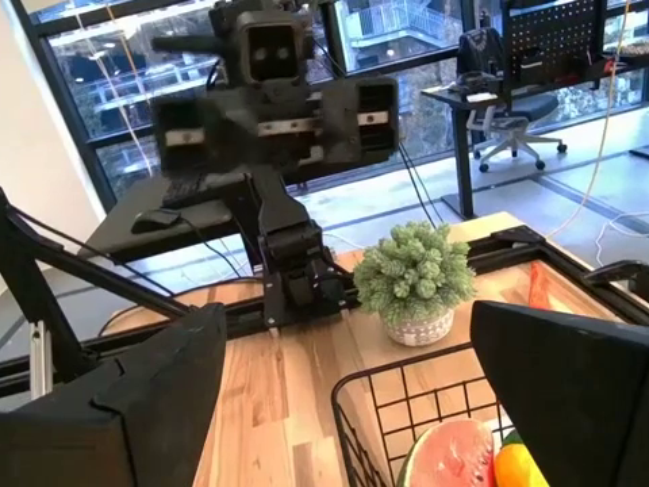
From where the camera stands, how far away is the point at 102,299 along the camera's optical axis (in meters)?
2.690

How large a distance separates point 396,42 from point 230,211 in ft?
9.819

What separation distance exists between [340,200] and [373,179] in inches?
18.27

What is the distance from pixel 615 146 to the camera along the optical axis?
343.7 cm

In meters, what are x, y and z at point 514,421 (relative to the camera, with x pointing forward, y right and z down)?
(0.089, 0.039, 0.036)

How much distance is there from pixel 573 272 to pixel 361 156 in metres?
0.407

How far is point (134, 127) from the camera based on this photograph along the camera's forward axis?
3382 millimetres

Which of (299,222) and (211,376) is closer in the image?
(211,376)

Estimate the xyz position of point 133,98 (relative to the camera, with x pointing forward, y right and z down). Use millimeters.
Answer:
(3301, -1477, -1122)

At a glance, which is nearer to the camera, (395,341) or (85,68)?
(395,341)

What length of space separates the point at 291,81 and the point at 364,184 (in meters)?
3.448

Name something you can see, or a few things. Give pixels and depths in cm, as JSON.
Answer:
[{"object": "small potted plant", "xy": [413, 276], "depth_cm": 49.3}, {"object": "watermelon", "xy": [450, 453], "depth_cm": 32.2}]

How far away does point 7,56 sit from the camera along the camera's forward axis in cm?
285.1

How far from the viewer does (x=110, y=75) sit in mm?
3215

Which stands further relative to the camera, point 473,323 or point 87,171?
point 87,171

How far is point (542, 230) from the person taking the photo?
2.549 metres

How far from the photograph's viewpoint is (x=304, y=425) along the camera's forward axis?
47.3cm

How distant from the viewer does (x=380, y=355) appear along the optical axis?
54.7cm
